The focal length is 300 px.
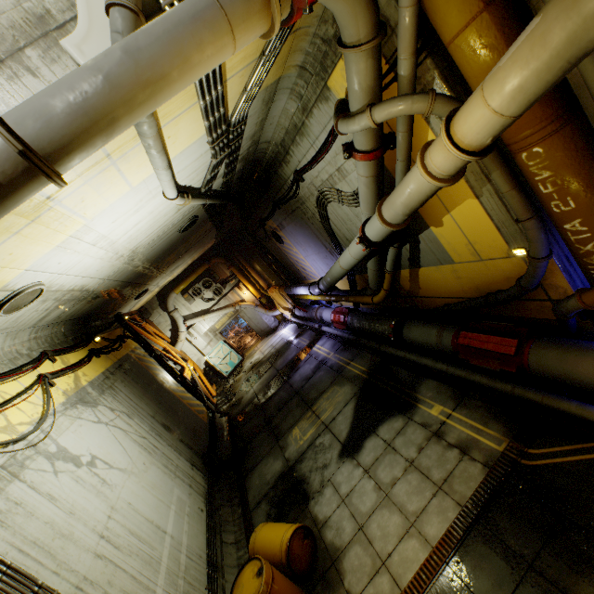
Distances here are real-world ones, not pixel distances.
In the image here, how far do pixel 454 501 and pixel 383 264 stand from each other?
5.16m

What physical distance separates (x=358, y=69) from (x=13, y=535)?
765 cm

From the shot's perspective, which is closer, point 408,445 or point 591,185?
point 591,185

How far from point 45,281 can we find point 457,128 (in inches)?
273

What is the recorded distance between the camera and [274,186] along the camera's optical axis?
10.6 metres

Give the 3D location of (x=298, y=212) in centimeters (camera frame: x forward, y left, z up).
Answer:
(1067, -5, 305)

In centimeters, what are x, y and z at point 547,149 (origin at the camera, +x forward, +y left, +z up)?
(355, -299, 176)

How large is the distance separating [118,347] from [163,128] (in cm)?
959

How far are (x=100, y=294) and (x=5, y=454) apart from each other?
547 cm

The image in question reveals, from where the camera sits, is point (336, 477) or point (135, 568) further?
point (336, 477)

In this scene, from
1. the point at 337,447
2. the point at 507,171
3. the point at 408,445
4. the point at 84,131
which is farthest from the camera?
the point at 337,447

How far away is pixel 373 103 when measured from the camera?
4.30 meters

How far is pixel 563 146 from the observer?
3.47 m

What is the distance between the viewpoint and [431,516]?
4.86 metres

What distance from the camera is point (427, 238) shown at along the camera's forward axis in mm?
6617

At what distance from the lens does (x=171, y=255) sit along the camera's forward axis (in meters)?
12.4

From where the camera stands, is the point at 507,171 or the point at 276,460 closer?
the point at 507,171

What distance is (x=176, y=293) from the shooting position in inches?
763

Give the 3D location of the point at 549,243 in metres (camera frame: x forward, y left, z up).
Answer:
(4.71, -4.01, 0.85)

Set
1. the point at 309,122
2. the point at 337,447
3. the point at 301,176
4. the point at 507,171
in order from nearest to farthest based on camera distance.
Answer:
1. the point at 507,171
2. the point at 309,122
3. the point at 337,447
4. the point at 301,176

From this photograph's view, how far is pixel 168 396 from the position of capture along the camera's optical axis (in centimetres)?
1165

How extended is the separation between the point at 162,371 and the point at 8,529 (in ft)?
32.4

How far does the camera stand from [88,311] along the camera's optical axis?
982 cm
